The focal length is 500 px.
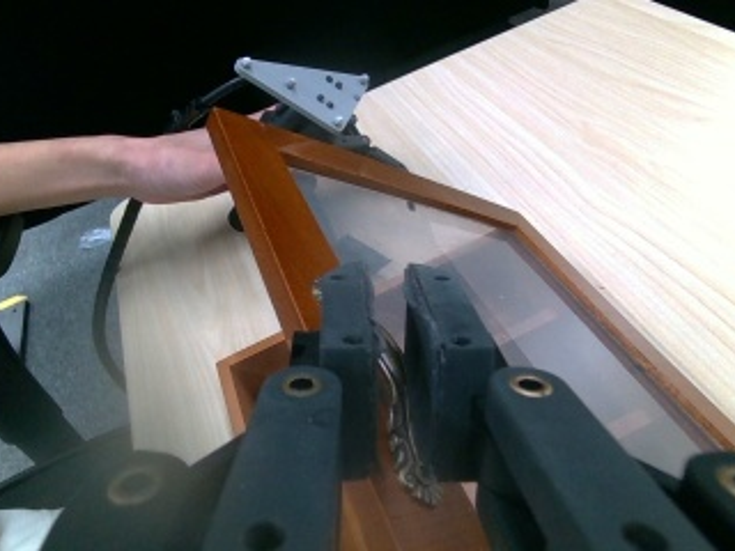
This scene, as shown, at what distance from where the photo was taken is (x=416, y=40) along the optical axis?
1078mm

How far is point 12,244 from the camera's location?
354 mm

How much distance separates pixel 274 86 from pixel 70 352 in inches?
51.09

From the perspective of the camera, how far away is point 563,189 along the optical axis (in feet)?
1.295

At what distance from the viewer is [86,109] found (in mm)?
846

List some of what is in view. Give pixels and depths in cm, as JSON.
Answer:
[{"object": "small metal clasp", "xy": [405, 448], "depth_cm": 9.7}]

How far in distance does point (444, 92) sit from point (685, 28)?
9.15 inches

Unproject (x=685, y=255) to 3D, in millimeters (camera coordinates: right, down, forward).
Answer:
(207, -13, 335)

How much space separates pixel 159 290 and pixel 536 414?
0.398 metres

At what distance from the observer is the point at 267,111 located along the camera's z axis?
1.038 ft

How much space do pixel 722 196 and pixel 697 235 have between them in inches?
1.68

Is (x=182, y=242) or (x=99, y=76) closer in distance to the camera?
(x=182, y=242)

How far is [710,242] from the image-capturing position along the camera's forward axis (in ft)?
1.109

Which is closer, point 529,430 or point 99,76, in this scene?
point 529,430

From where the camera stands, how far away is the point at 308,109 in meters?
0.303

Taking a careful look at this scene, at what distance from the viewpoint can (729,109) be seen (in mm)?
410

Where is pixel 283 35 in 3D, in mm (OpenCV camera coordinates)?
(-159, -453, 931)

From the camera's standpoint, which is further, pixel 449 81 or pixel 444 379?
pixel 449 81
